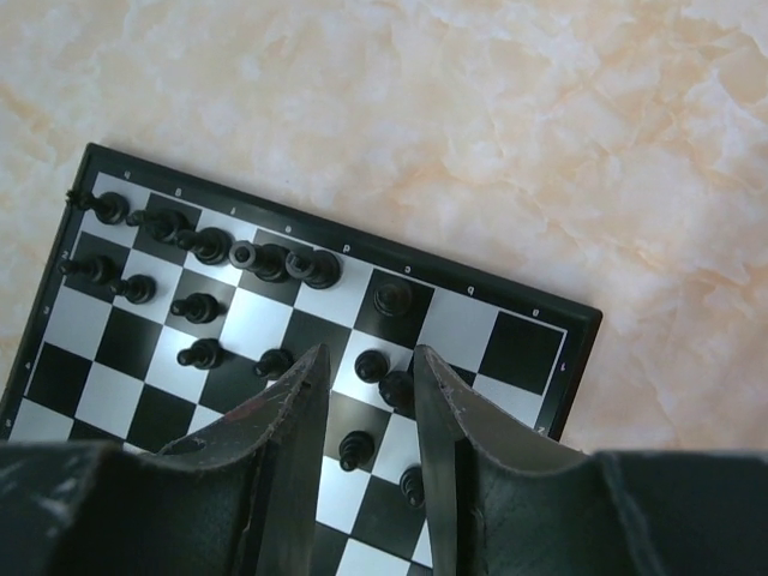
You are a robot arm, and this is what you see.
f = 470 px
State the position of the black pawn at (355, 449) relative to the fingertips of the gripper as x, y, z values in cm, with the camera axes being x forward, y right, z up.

[7.0, -0.9, -5.3]

